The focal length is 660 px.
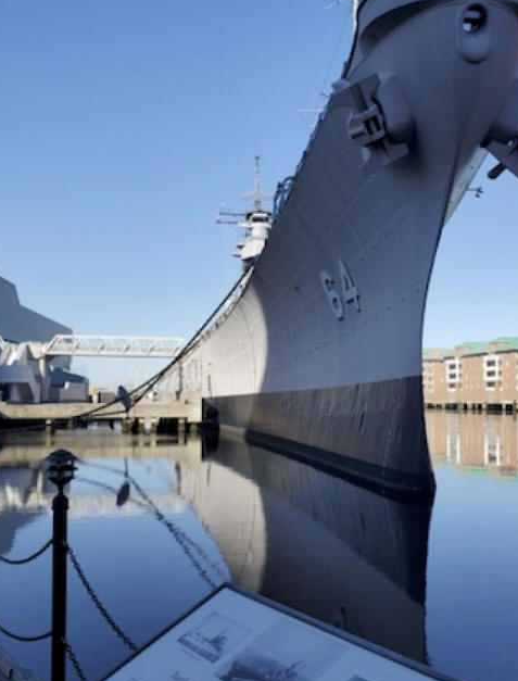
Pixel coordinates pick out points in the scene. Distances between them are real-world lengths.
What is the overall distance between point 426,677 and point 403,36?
12990mm

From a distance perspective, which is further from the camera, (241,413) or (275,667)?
(241,413)

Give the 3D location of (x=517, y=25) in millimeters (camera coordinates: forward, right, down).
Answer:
(12269, 4741, -5750)

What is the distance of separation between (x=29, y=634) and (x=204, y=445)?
2555 cm

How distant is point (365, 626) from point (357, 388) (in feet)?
35.2

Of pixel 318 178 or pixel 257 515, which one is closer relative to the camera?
pixel 257 515

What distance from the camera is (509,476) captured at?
19915 millimetres

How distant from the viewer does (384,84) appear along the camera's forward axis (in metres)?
13.1

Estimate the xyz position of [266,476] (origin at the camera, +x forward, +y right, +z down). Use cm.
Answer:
(1847, 22, 386)

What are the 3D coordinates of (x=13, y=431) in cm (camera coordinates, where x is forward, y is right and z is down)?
(4083, -1515, 568)

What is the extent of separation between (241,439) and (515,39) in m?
25.5

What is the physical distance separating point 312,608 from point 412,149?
9.74 meters

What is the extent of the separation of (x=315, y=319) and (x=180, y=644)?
18.2 m

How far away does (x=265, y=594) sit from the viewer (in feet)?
23.8

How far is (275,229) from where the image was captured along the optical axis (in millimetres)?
22428

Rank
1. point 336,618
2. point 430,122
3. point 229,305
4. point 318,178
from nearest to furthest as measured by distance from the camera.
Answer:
point 336,618 → point 430,122 → point 318,178 → point 229,305

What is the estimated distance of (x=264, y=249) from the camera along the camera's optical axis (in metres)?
24.5

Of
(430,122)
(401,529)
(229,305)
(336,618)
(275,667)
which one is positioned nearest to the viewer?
(275,667)

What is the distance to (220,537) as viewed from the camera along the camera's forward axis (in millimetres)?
10975

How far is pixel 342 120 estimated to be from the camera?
577 inches

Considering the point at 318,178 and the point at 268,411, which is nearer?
the point at 318,178

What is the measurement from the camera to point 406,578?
27.2ft

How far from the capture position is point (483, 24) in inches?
473
